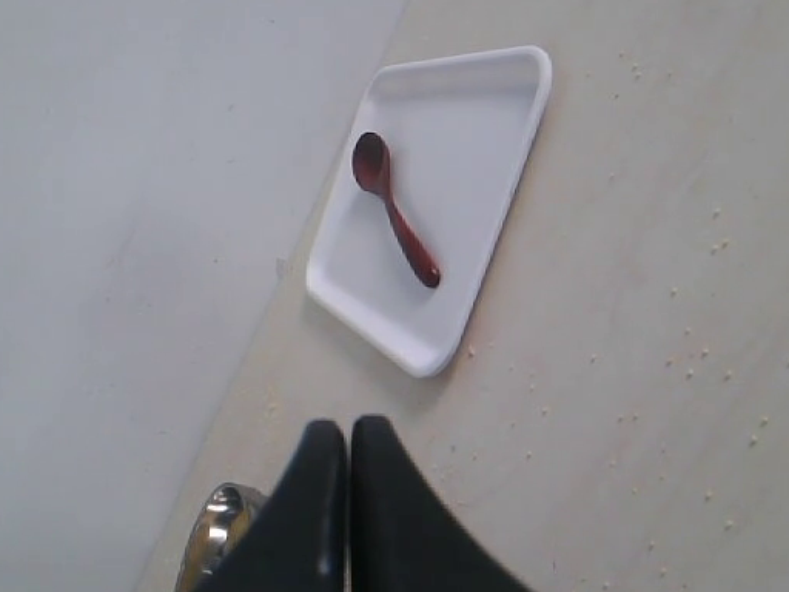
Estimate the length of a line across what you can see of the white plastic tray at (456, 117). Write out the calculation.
Real span ≈ 20.0 cm
Edges: (369, 341), (470, 55)
Apparent span = √((470 − 369)² + (341 − 55)²) = 303 px
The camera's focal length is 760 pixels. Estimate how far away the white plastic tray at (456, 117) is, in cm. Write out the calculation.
Depth = focal length × real span / apparent span = 760 × 20.0 / 303 = 50.2 cm
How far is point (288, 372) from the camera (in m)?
0.635
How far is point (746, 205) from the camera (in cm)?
28.3
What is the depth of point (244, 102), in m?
0.646
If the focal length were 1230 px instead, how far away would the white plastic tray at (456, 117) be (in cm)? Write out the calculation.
Depth = focal length × real span / apparent span = 1230 × 20.0 / 303 = 81.2 cm
